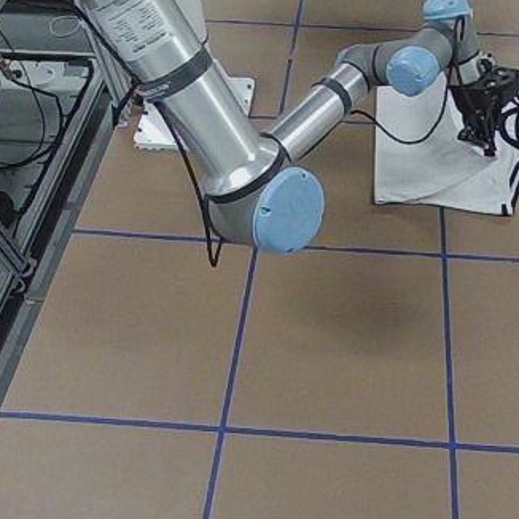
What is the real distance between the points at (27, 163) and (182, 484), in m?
1.910
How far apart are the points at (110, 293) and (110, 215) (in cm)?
20.7
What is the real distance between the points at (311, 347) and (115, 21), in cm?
67.1
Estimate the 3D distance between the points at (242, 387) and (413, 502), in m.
0.355
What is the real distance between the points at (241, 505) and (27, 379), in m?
0.464
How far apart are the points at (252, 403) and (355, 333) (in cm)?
23.4
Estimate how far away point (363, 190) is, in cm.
134.5
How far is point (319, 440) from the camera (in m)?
1.012
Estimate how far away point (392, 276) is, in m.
1.209
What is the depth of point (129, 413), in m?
1.038
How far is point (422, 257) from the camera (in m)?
1.238
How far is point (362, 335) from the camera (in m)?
1.127
